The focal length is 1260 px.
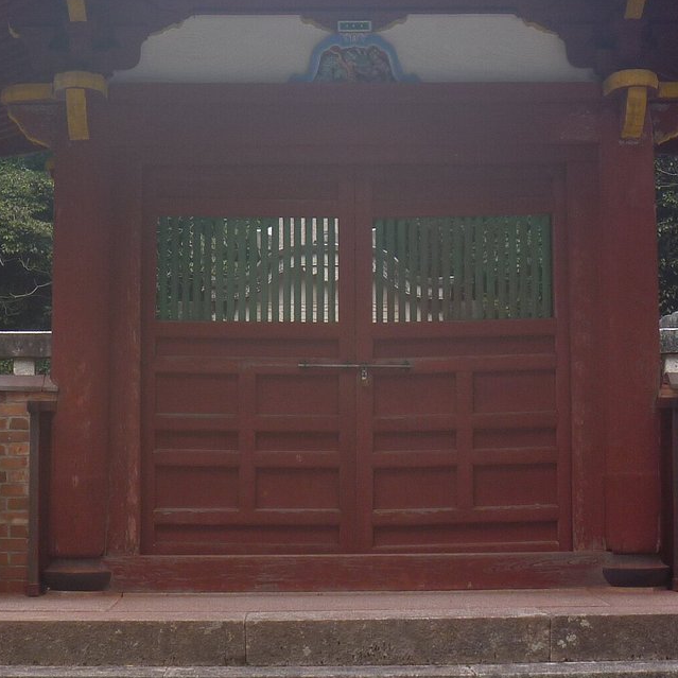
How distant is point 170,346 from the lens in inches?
276

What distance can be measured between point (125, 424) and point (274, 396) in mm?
830

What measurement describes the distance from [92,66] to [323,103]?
1262mm

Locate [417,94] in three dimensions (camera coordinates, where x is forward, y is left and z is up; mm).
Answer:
(6876, -430, 1340)

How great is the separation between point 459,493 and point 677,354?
4805 mm

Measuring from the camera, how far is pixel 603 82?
6910mm

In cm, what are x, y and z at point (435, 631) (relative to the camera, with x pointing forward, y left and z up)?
(561, -42, -129)

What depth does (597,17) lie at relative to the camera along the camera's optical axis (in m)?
6.77

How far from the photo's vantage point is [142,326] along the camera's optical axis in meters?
6.95

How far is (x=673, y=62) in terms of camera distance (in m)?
7.11

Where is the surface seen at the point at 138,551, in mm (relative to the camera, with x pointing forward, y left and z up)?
(6850, 1092, -1154)

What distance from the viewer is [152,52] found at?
22.8ft

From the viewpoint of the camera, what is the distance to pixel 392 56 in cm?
698

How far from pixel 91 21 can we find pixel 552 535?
12.2 ft

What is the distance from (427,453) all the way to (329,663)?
173 centimetres

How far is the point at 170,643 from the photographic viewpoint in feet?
18.0

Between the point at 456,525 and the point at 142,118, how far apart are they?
284 cm

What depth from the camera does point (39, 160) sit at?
957 inches
